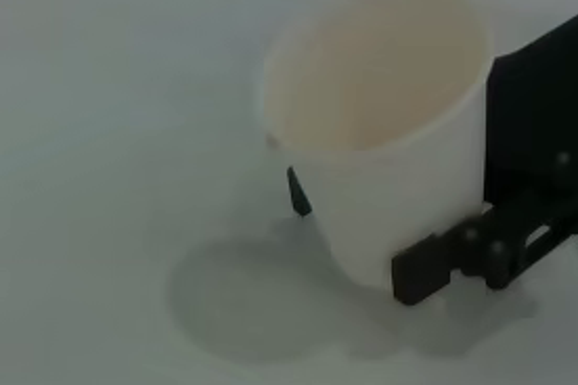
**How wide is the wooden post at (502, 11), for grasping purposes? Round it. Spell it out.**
No wooden post in this image

**Could you tell me the width of the cup at (384, 130)? No need to be exact. Spell it out.**
Sixty-six millimetres

